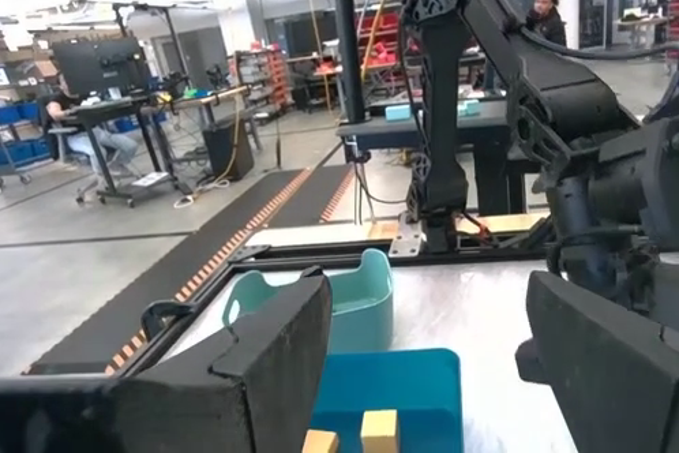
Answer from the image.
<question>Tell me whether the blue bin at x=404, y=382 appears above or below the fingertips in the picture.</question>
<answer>In the picture, the blue bin at x=404, y=382 is below the fingertips.</answer>
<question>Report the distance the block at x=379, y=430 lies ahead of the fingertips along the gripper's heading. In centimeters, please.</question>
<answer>I'd say 20.7 cm.</answer>
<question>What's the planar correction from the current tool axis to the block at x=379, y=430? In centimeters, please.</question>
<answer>It's 2.1 cm left and 26.3 cm down in the gripper's frame.</answer>
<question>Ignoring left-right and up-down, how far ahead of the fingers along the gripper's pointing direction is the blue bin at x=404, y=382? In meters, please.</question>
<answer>0.264 m.</answer>
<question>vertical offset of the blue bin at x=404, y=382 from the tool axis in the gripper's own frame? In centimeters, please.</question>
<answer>Go 26.0 cm down.</answer>
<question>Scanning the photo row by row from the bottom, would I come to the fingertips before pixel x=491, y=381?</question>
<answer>No.</answer>
